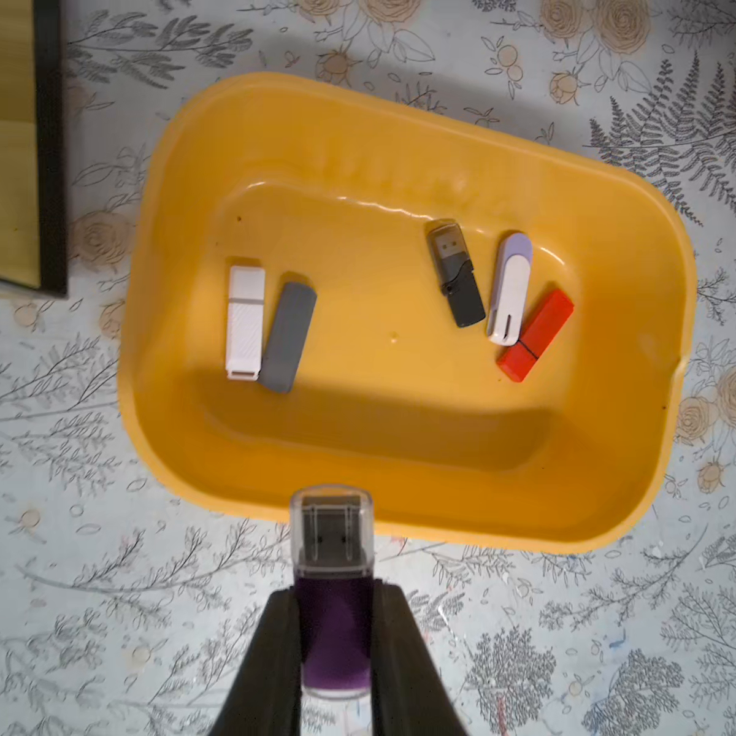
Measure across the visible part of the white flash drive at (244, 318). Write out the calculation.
Physical span: about 5.4 cm
Endpoints: (242, 379), (247, 267)
Span in the image = sqrt((247 - 242)^2 + (379 - 267)^2) = 112 px
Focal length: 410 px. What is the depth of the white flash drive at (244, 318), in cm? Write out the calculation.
Distance = focal length * physical span / span in the image = 410 * 5.4 / 112 = 19.8 cm
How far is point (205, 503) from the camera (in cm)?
15.9
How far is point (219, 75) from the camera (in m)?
0.210
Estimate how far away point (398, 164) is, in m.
0.193
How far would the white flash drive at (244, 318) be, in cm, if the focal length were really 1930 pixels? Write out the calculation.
Distance = focal length * physical span / span in the image = 1930 * 5.4 / 112 = 93.1 cm
